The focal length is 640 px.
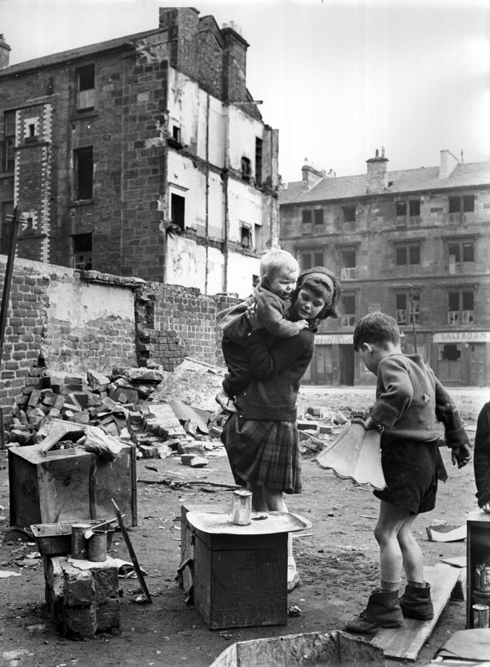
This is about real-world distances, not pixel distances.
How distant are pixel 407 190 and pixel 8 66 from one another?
21357 mm

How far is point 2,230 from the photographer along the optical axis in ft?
73.5

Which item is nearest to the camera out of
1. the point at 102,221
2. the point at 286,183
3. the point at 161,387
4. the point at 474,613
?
the point at 474,613

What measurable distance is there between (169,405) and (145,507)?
5.27 metres

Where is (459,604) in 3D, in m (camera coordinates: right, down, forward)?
(1.24, 1.57, 3.70)

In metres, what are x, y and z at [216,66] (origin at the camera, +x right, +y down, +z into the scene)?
(-1.06, -9.88, 23.70)

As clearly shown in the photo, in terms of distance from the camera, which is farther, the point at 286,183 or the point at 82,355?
the point at 286,183

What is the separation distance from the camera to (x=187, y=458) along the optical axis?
8.97 meters

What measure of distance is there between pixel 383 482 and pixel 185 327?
1420cm

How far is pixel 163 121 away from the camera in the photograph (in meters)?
21.1

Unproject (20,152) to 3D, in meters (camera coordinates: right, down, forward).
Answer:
(-8.29, -6.68, 23.62)

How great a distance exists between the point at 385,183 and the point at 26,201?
2129 cm

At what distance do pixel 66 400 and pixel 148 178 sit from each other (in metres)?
11.9

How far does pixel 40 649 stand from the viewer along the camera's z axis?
121 inches

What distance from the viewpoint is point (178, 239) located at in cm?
2202

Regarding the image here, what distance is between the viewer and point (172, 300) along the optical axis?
16.6 metres

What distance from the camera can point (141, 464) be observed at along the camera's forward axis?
8.66m

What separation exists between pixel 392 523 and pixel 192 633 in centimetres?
116

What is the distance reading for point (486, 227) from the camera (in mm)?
35750

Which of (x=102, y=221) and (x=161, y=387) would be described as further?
(x=102, y=221)

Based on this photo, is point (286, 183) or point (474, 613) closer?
point (474, 613)

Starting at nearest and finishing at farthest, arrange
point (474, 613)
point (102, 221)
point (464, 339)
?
point (474, 613) → point (102, 221) → point (464, 339)

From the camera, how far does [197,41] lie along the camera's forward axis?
22375mm
